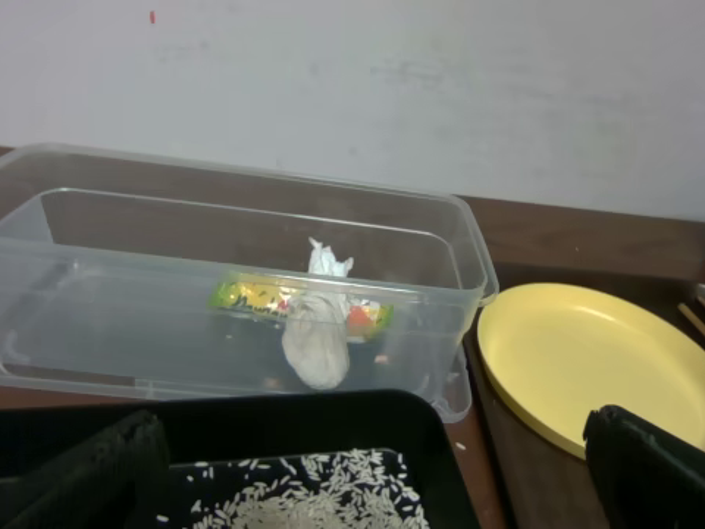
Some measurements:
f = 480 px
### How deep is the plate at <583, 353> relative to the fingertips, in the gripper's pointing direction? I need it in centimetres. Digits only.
23.7

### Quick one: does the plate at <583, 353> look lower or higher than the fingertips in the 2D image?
higher

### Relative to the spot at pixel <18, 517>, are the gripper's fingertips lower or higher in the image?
higher

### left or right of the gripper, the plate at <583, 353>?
right

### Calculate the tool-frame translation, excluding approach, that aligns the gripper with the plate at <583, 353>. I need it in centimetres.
16.7 to the right and 15.6 down

